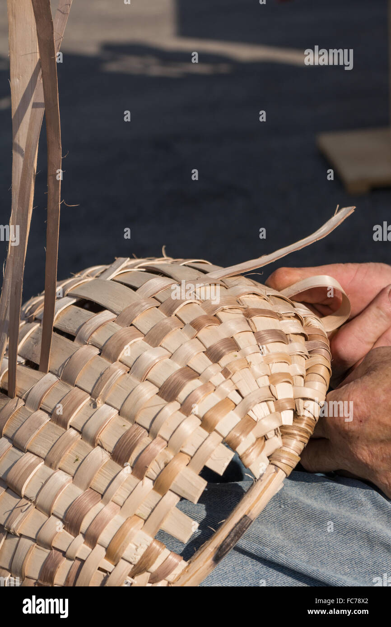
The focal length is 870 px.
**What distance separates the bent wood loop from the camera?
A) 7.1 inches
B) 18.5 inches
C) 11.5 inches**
B

